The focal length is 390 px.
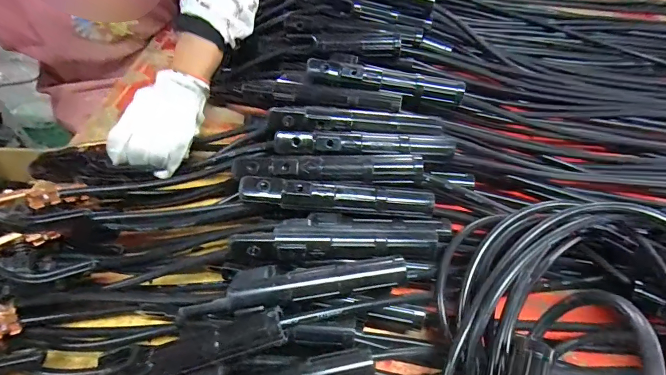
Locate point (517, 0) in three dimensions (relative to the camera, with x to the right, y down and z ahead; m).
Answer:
(0.374, -0.378, 0.790)

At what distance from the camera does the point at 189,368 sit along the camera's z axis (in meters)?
0.297

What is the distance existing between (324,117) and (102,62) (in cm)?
48.3

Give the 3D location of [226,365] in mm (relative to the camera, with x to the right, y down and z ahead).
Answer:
(-84, 141, 306)

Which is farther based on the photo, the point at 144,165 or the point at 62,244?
the point at 144,165

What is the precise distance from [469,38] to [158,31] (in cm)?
55.0

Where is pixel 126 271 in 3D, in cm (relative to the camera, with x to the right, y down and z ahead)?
(-20.9, 8.5, 39.4)

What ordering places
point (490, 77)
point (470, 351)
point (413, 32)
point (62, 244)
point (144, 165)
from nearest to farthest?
point (470, 351), point (62, 244), point (144, 165), point (413, 32), point (490, 77)

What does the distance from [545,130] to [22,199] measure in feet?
2.138

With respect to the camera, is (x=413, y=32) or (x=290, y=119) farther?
(x=413, y=32)

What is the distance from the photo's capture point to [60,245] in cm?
39.9

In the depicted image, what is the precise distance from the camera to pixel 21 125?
56.64 inches

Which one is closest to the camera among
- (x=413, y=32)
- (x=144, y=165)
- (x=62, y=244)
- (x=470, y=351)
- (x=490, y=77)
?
(x=470, y=351)

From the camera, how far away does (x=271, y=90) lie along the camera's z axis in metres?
0.483

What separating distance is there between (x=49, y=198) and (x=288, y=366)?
0.280m

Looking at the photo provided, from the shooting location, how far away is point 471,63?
59.6 cm

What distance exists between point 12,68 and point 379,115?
5.693 ft

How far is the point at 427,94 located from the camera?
1.584 feet

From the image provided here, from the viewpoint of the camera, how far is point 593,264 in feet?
1.335

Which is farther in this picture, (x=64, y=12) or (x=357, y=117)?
(x=64, y=12)

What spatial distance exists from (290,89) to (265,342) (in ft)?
0.980

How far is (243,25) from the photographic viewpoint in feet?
1.748

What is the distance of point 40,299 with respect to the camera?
1.131 ft
